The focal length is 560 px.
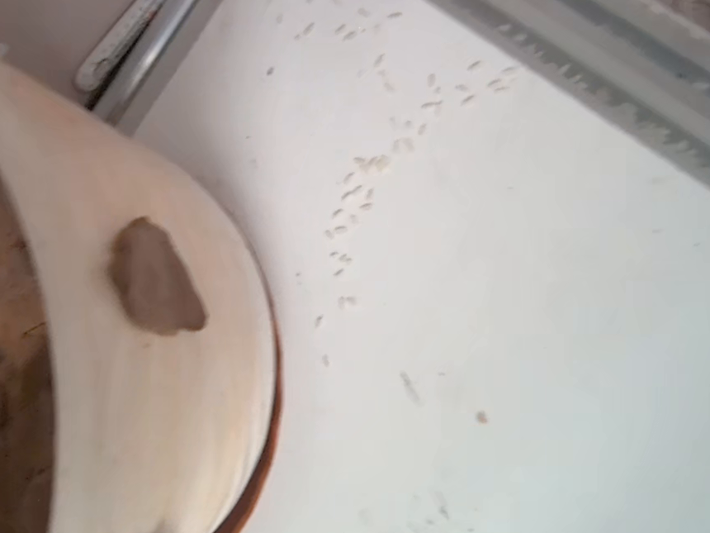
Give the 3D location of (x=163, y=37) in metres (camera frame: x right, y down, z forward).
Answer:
(-0.109, -0.121, 0.300)

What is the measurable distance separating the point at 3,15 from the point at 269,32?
13.5cm

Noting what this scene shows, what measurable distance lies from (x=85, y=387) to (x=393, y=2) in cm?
23.5

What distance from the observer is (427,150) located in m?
0.270

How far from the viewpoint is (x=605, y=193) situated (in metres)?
0.260

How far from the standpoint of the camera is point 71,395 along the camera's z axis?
10.0cm

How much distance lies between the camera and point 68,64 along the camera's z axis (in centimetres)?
30.0

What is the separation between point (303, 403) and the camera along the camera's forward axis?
27.0 cm

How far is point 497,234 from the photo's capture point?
26.4 centimetres

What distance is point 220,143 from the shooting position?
0.283 meters

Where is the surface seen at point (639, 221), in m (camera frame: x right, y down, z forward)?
(0.116, -0.018, 0.258)

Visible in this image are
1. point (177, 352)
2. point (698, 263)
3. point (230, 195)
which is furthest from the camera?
point (230, 195)

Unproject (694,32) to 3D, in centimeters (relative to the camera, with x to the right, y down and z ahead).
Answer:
(16.0, -10.6, 30.4)

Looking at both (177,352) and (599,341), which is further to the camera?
(599,341)

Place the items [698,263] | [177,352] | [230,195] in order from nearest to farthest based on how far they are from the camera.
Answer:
[177,352] < [698,263] < [230,195]

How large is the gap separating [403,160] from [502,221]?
51mm

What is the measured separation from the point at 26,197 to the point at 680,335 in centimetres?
25.0

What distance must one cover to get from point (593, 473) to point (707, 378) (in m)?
0.057

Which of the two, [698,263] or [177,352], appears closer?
[177,352]

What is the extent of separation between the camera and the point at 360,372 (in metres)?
0.268

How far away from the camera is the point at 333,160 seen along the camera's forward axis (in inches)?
10.84

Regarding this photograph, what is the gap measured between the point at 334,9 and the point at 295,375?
0.170m

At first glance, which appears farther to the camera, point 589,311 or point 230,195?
point 230,195
